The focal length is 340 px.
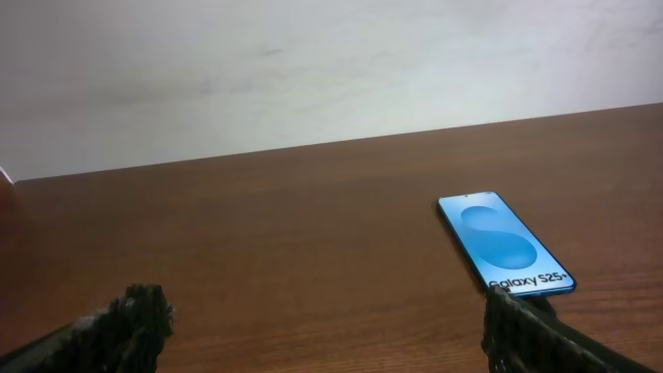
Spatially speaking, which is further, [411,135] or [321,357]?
[411,135]

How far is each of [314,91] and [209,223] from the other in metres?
0.287

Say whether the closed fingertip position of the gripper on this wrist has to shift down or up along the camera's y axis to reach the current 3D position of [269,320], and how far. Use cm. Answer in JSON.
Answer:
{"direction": "down", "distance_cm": 8.5}

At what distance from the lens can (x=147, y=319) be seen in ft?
0.278

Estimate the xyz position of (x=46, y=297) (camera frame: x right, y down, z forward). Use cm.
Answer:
(-30.6, 11.8, 35.6)

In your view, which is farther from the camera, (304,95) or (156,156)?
(156,156)

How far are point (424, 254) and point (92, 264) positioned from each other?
1.259 ft

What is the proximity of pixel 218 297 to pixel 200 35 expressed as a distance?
1.359 ft

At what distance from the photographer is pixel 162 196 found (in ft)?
1.710

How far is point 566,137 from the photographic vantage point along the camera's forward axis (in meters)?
0.548

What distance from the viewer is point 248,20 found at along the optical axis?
524 millimetres

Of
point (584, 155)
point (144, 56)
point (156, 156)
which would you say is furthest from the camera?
point (156, 156)

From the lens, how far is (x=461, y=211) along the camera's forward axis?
0.391m

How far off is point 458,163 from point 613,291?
0.264m

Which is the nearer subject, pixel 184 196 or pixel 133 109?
pixel 184 196

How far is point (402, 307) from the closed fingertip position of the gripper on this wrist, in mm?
224

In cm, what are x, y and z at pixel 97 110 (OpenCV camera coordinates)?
(-40.6, -13.4, 57.7)

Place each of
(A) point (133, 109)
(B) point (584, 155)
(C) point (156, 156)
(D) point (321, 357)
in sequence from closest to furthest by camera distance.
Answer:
1. (D) point (321, 357)
2. (B) point (584, 155)
3. (A) point (133, 109)
4. (C) point (156, 156)

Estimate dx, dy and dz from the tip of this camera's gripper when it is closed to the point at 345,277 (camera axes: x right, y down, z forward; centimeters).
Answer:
(1.4, 5.6, 24.1)

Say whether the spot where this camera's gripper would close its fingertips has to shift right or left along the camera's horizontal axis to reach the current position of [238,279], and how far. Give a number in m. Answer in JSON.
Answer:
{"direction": "left", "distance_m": 0.096}

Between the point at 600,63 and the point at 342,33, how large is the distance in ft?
1.517

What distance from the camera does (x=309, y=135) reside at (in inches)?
24.50

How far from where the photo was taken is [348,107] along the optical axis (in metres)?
0.601

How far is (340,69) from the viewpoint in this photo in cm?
56.8

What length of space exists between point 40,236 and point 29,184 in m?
0.232

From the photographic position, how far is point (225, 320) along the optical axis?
0.305 m

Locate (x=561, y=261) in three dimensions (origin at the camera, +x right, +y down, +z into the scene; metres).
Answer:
(0.221, 0.071, 0.321)
